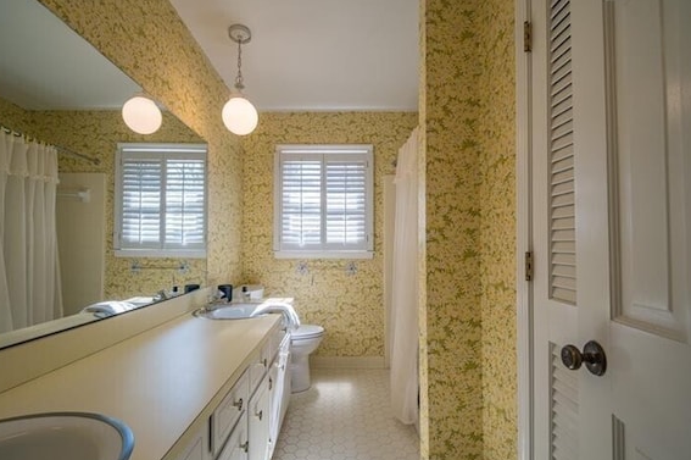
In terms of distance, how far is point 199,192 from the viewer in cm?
202

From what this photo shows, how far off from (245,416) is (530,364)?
104 cm

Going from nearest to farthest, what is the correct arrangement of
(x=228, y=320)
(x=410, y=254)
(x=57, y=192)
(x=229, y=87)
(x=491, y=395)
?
(x=57, y=192) → (x=491, y=395) → (x=228, y=320) → (x=410, y=254) → (x=229, y=87)

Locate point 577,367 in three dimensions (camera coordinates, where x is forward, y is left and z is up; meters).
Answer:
(0.74, -0.57, -0.34)

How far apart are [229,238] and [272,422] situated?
1.55m

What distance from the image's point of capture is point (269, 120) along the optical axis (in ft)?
10.1

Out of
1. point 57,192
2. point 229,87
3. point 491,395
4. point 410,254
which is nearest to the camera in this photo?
point 57,192

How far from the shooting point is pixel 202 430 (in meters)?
0.76

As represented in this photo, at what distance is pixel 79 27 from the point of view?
1.11m

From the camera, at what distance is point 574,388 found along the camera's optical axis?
0.83m

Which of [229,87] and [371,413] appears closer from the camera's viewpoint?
[371,413]

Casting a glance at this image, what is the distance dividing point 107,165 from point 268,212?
1779mm

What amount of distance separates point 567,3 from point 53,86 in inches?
65.6

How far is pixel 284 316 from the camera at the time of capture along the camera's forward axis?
1.87 meters

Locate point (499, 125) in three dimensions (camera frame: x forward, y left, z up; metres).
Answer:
(1.24, -0.62, 0.42)

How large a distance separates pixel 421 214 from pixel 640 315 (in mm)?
941

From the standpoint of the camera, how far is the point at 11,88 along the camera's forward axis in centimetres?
89

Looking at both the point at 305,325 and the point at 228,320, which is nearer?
the point at 228,320

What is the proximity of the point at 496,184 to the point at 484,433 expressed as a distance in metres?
1.10

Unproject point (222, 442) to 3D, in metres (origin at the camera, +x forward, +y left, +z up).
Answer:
(0.89, 0.38, -0.65)

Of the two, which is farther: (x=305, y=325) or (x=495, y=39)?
(x=305, y=325)

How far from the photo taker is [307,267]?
9.95ft

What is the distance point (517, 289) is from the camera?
108 cm
